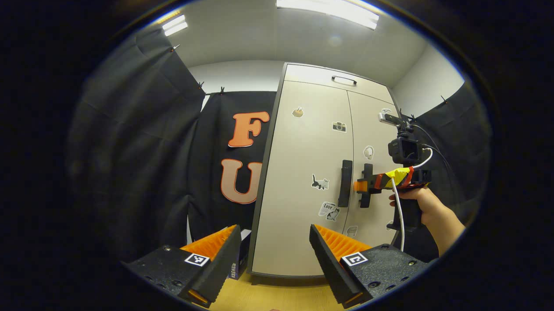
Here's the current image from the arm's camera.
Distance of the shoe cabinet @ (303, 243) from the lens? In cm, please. 33.6 cm
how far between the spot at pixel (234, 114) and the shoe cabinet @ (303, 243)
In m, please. 1.065 m
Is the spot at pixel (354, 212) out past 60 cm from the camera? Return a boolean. false
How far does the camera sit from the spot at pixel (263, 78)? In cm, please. 161.1 cm
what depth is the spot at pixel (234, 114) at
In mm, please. 1047 mm
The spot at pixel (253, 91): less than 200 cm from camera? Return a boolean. true
